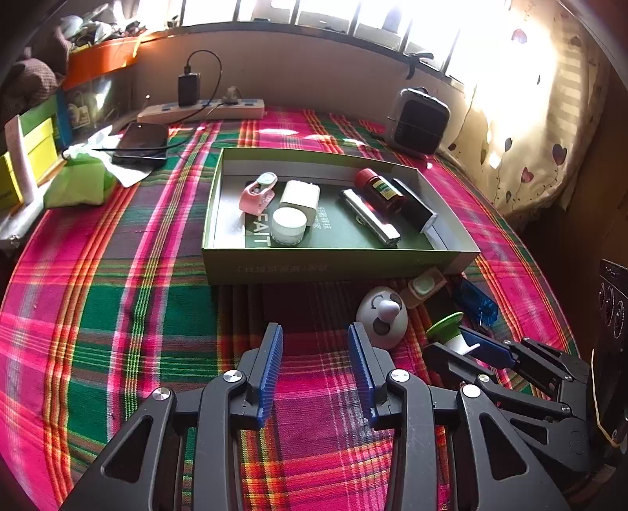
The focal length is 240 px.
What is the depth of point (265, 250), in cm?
13.7
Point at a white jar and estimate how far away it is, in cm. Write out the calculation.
Location: (289, 226)
Edge pixels: (269, 226), (305, 226)
Apparent size = 305 − 269 = 36 px
Actual size ≈ 2.8 cm
Depth = focal length × actual size / apparent size = 240 × 2.8 / 36 = 18.7 cm
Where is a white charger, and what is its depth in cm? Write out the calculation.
Location: (300, 195)
Edge pixels: (282, 196), (317, 207)
Apparent size = √((317 − 282)² + (207 − 196)²) = 37 px
Actual size ≈ 3.1 cm
Depth = focal length × actual size / apparent size = 240 × 3.1 / 37 = 20.1 cm
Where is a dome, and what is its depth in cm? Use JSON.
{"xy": [383, 320], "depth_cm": 14.4}
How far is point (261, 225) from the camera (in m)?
0.20
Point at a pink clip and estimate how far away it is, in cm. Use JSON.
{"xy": [257, 193], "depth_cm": 20.0}
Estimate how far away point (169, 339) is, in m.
0.13
